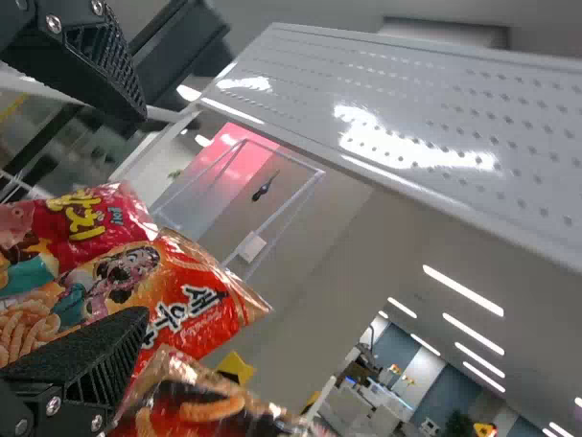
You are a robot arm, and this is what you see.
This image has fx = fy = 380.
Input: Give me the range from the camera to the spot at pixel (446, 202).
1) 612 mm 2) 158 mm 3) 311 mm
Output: 3
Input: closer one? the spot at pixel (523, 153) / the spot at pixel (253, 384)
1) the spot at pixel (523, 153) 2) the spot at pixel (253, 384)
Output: 1
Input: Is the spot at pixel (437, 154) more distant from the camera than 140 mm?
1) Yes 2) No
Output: 1
